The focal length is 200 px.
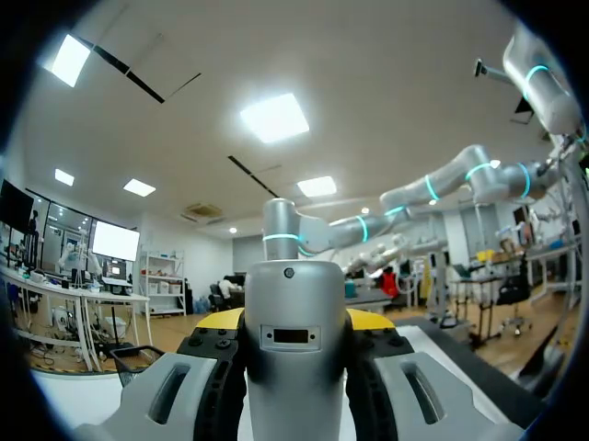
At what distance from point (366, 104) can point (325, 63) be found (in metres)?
0.691

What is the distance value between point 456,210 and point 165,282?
7.769 m

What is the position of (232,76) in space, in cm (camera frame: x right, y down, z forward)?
(-61.8, -139.4, 132.9)

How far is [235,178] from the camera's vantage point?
10.154ft

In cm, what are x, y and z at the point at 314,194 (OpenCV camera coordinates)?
(30.0, -64.9, 383.1)

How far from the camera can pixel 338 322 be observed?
77mm

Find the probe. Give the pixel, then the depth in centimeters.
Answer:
[292, 376], 6.4 centimeters

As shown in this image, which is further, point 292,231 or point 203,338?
point 292,231

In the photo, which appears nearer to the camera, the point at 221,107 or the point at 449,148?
the point at 221,107

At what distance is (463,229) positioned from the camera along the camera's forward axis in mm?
3863

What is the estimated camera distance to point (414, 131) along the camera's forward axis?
2055 millimetres

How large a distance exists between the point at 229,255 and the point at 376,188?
4.716m

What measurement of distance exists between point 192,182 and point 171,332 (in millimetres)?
2659

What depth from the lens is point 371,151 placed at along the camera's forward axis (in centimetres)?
255.5

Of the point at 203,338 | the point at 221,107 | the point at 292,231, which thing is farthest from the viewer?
the point at 221,107

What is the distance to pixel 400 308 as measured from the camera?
383.5 cm

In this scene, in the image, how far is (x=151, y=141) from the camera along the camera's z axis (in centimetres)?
183.8

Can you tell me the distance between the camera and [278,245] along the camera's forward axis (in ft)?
1.695
